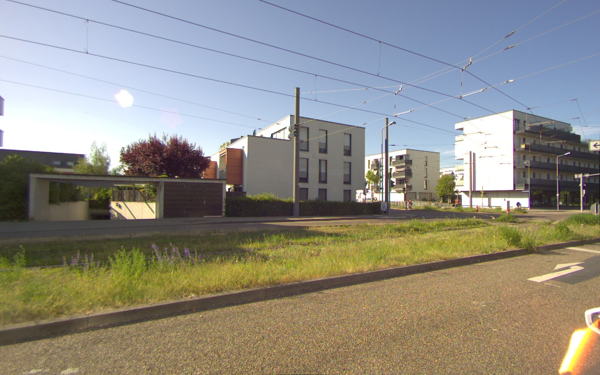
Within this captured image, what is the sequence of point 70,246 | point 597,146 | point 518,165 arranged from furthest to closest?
point 518,165 > point 597,146 > point 70,246

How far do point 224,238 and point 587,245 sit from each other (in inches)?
438

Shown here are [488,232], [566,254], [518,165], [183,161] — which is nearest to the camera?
[566,254]

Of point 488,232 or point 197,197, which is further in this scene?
point 197,197

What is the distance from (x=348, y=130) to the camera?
3308 cm

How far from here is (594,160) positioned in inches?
2699

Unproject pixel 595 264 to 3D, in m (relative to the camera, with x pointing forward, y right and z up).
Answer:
(6.64, 6.32, -1.55)

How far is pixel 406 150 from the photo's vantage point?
75.4 meters

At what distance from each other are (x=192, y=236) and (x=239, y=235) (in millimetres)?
1646

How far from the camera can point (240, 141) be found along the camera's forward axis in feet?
92.5

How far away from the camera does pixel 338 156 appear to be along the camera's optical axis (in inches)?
1270

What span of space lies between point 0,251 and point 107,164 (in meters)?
50.7

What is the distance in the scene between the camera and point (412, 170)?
76236mm

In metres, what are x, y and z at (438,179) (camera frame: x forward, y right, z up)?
(66.77, 29.53, 2.06)

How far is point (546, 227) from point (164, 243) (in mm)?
13888

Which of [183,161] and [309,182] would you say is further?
[309,182]

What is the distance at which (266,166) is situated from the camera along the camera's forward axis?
27.9 m

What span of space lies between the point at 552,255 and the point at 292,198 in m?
18.3

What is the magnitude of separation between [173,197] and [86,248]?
12652 millimetres

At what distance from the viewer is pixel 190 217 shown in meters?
19.4

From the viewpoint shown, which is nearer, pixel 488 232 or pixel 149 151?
pixel 488 232

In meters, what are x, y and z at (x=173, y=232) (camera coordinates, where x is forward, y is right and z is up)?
(11.84, -4.95, -1.56)

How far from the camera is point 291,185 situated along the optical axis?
95.6 feet
